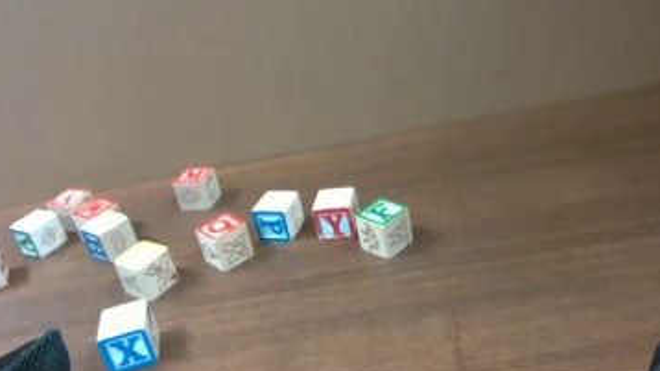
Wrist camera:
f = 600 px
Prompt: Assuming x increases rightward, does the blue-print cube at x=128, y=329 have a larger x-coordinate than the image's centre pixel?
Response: no

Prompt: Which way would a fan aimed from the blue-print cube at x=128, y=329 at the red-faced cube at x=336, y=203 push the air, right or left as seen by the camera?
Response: right

